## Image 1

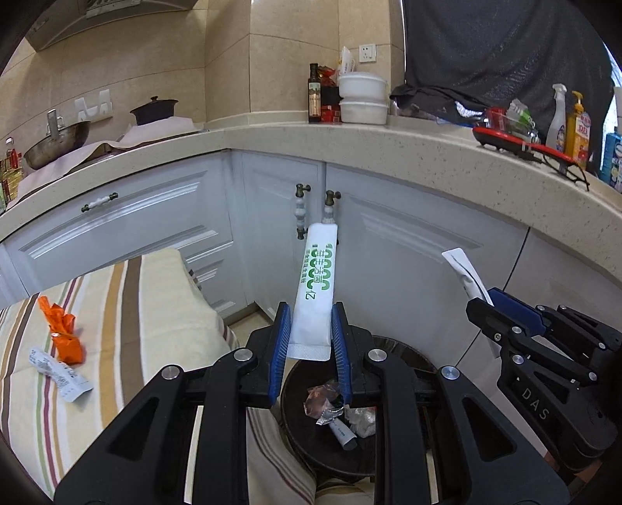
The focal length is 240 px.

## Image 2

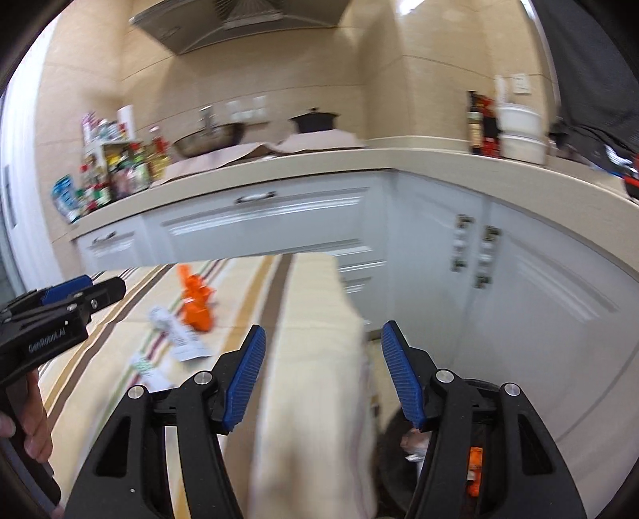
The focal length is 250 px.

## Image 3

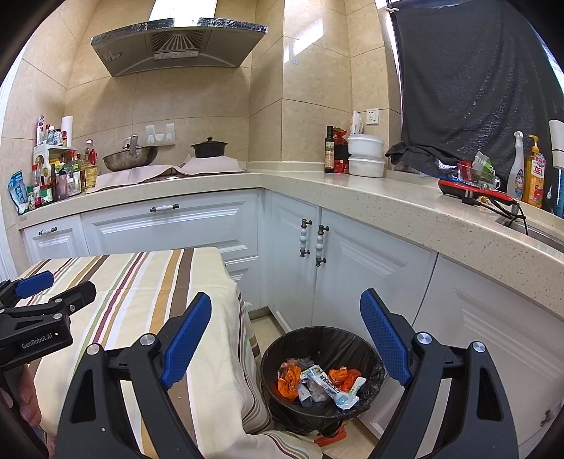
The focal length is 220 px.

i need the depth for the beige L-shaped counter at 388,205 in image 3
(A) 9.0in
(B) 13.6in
(B) 13.6in
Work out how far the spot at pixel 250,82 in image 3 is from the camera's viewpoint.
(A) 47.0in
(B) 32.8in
(A) 47.0in
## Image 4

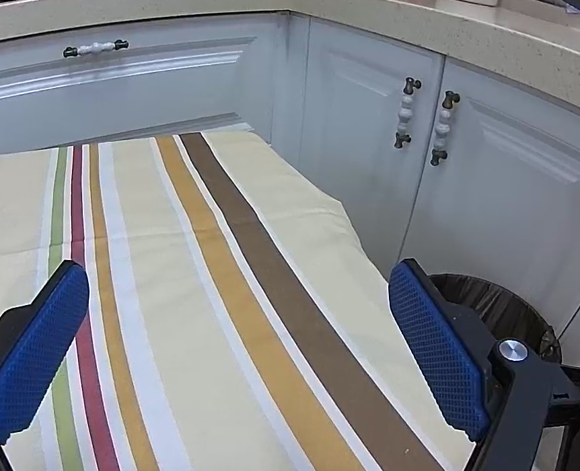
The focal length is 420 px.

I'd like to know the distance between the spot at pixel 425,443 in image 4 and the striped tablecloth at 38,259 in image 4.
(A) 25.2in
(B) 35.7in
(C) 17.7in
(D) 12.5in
(D) 12.5in
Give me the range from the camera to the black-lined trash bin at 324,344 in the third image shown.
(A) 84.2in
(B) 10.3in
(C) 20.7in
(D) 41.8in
(C) 20.7in
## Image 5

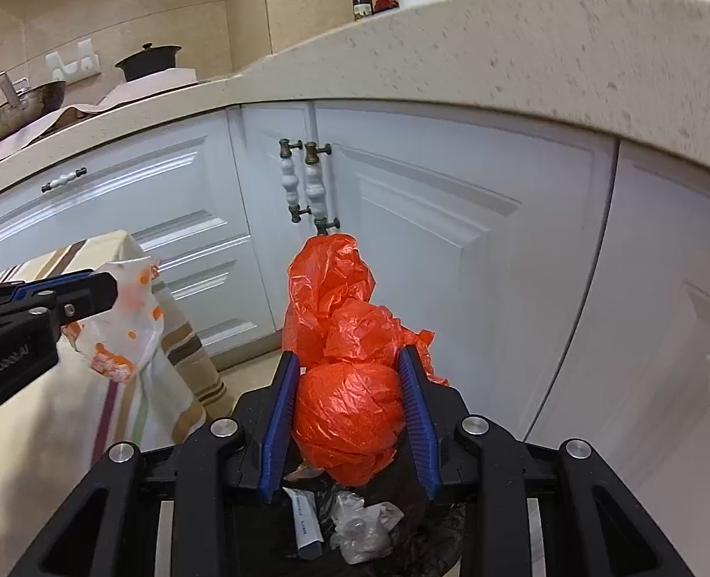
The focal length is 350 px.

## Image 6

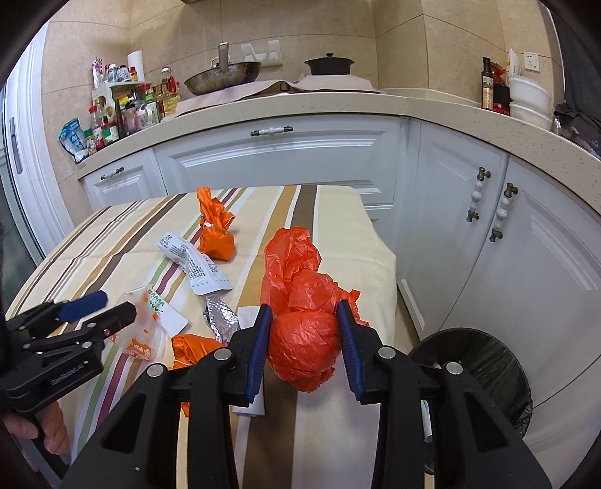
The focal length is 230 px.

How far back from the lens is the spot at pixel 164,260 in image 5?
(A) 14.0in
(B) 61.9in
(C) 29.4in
(C) 29.4in
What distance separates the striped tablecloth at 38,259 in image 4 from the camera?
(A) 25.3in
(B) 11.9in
(B) 11.9in
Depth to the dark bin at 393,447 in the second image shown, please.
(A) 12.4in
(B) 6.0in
(A) 12.4in
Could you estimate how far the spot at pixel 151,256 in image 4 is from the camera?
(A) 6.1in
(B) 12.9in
(B) 12.9in
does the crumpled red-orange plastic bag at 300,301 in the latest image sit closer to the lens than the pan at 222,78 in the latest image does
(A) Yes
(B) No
(A) Yes
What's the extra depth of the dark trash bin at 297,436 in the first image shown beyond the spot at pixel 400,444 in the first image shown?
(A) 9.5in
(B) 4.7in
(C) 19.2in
(A) 9.5in
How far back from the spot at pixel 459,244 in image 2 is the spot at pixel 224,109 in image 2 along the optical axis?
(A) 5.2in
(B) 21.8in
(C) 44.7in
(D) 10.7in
(B) 21.8in
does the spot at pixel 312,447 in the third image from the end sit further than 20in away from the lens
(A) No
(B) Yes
(A) No
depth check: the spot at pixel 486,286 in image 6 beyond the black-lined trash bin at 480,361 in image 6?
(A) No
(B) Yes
(B) Yes
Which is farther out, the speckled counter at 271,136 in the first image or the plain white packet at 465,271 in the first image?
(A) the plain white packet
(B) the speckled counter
(B) the speckled counter
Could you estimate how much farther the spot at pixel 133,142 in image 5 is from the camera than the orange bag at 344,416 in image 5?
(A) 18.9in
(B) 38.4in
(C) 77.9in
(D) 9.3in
(A) 18.9in
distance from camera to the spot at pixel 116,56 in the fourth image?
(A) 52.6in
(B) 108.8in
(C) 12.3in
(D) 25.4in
(D) 25.4in
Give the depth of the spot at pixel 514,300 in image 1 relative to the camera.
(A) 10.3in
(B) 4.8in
(B) 4.8in
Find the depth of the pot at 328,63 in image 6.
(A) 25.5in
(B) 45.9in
(A) 25.5in
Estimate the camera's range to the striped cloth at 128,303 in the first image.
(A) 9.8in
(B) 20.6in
(A) 9.8in
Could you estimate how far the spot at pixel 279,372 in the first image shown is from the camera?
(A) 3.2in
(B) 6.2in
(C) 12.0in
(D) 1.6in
(A) 3.2in
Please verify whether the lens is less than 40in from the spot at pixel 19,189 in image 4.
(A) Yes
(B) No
(A) Yes
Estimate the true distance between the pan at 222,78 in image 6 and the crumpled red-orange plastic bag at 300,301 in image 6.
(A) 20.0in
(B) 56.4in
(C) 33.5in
(C) 33.5in
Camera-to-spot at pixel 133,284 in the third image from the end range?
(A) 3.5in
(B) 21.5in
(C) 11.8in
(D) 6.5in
(C) 11.8in
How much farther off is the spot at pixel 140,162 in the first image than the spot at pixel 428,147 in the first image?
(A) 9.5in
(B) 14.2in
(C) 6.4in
(A) 9.5in
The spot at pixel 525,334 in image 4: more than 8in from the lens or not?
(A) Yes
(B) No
(A) Yes
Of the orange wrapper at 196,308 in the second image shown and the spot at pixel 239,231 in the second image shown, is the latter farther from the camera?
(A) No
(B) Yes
(B) Yes
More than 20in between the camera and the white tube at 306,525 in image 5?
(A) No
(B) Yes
(A) No
